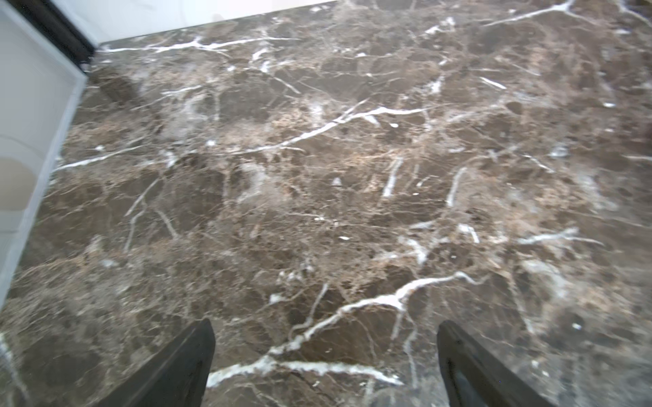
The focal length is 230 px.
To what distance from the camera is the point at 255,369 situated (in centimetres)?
15.8

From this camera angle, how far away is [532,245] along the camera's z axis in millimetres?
177

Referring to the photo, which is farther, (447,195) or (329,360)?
(447,195)

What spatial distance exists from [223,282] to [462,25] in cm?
37.9

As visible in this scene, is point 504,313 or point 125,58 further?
point 125,58

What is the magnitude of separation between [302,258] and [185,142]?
0.173 metres

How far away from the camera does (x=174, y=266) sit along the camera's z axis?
0.624ft

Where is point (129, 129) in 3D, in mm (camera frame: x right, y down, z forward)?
(-215, -77, 253)

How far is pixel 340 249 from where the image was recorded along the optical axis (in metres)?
0.186

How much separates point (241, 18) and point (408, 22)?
22.6 cm

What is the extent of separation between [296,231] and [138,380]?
13.6 centimetres

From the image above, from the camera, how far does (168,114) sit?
25.8cm

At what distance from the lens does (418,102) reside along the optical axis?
239 mm

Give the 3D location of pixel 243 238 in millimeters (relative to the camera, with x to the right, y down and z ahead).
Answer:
(-67, 28, 195)

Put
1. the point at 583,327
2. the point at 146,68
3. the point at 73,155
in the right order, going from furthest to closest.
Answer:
the point at 146,68 > the point at 73,155 > the point at 583,327

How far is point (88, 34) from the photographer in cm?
33.8

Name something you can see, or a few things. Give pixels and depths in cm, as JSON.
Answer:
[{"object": "desk", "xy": [318, 158], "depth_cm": 22.1}]

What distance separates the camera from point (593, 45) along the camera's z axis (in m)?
0.253
